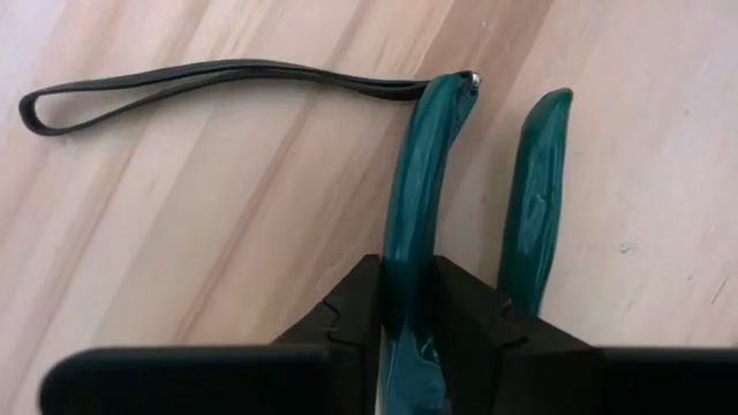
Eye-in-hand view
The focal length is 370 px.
[request] Looking at this photo, what's the depth of the spot at pixel column 680, row 72?
[reply] Looks like 119 mm.
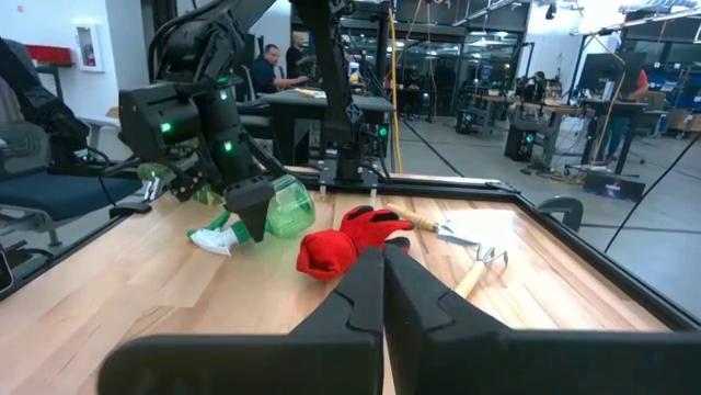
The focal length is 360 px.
[request] Looking at this photo, what's the depth of the spot at pixel column 536, row 138?
[reply] Looks like 5252 mm.
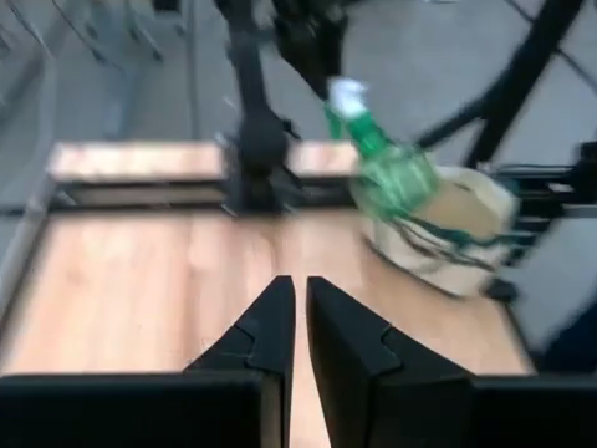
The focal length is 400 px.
[request] Looking at this photo, what's the depth of the spot at pixel column 21, row 107?
[reply] Looks like 2191 mm.
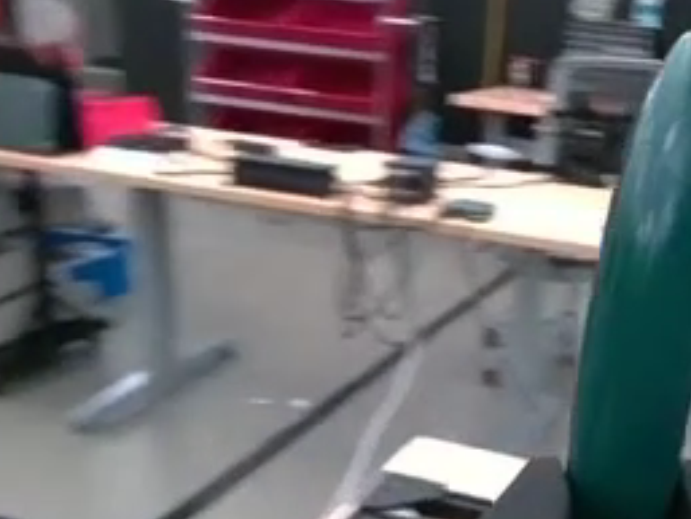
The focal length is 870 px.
[request] Looking at this photo, what's the depth of the spot at pixel column 286, row 240?
[reply] Looks like 4576 mm.
